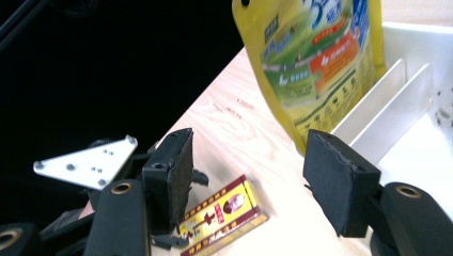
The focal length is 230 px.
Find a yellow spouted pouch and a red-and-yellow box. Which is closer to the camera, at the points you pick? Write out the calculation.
Yellow spouted pouch: at (306, 36), depth ≈ 16.9 cm
Red-and-yellow box: at (229, 214), depth ≈ 28.1 cm
Compare the depths: 16.9 < 28.1
Closer to the camera: yellow spouted pouch
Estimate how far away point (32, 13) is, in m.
0.726
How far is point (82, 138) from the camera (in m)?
0.979
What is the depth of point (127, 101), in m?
0.999
